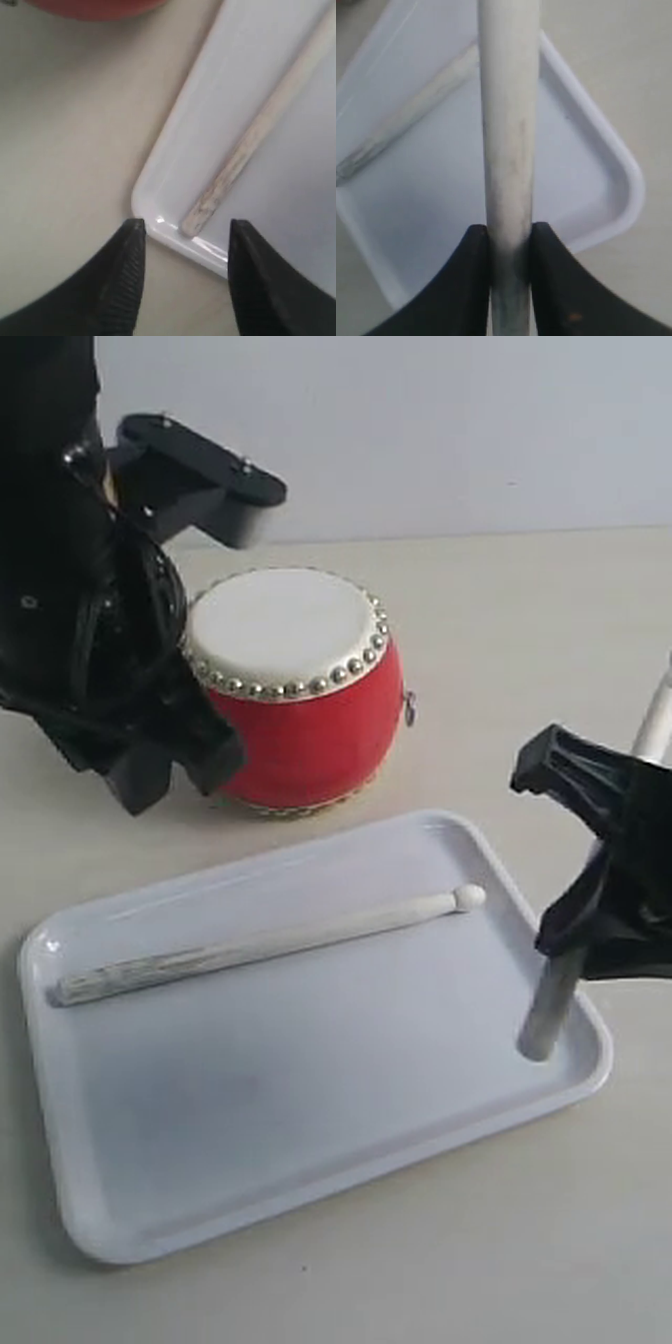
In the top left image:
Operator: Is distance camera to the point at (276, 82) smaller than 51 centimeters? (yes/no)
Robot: Yes
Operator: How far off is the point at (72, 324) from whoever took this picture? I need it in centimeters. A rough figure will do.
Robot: 6 centimeters
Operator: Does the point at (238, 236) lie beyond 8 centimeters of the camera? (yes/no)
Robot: Yes
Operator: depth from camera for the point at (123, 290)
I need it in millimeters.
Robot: 88 millimeters
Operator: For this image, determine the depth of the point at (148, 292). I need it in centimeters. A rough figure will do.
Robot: 28 centimeters
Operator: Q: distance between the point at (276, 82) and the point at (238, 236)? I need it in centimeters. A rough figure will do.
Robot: 15 centimeters
